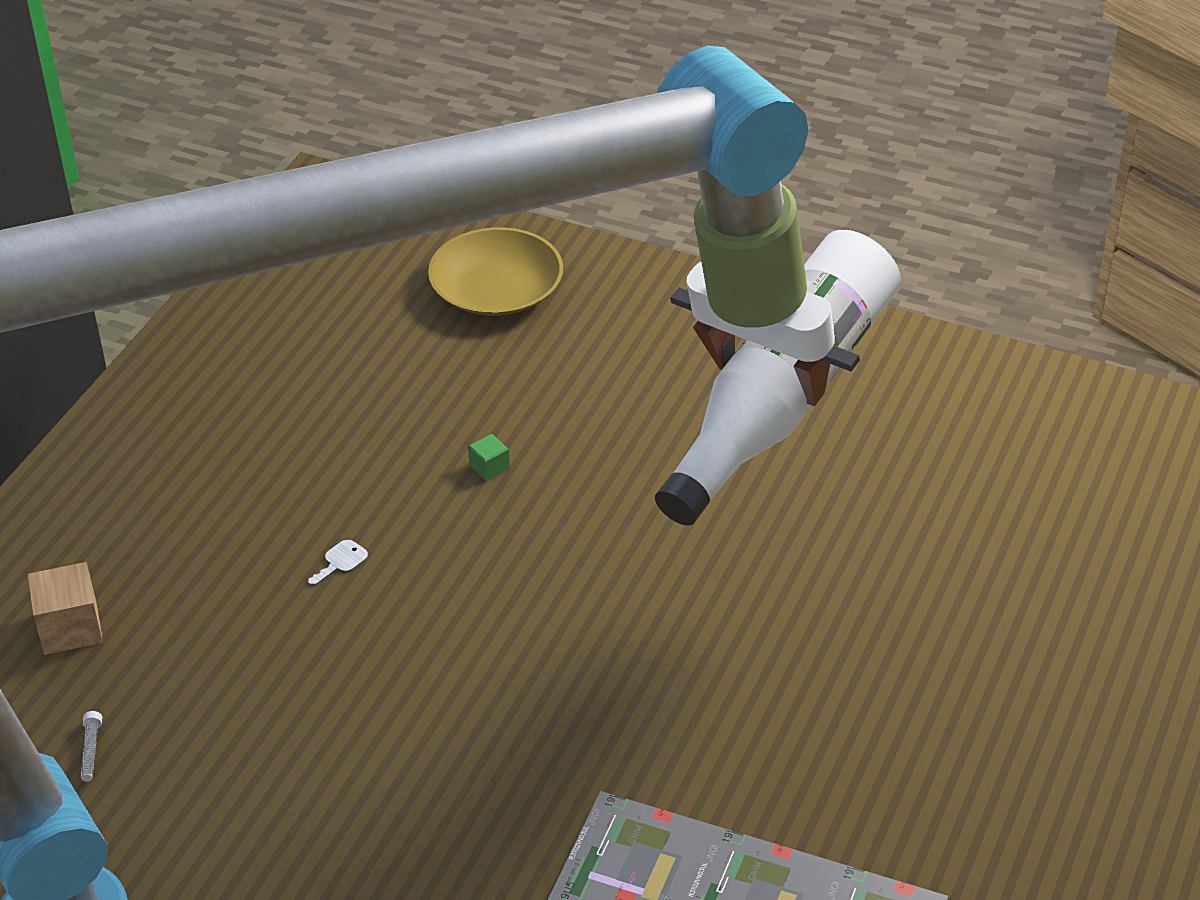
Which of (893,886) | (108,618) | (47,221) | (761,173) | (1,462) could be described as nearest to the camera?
(47,221)

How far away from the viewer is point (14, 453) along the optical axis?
2.20 m

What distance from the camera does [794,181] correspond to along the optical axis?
3338 mm

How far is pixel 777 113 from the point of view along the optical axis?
1.25m

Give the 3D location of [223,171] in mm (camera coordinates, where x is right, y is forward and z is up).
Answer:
(-564, 3373, 417)

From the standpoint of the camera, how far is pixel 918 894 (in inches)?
54.80

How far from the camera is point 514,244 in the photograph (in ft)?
6.11

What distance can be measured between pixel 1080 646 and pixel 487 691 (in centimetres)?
40.9

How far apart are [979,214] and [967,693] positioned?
184.9 cm

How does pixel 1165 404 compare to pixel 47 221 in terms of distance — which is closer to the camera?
pixel 47 221

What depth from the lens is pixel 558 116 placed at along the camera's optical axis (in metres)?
1.21

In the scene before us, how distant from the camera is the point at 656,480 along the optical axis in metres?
1.68

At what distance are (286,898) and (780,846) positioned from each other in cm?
31.1

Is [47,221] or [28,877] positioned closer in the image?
[47,221]

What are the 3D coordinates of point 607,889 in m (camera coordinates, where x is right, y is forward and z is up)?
(0.005, 1.397, -0.273)

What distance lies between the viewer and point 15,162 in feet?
6.79

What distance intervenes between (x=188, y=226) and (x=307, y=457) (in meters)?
0.62
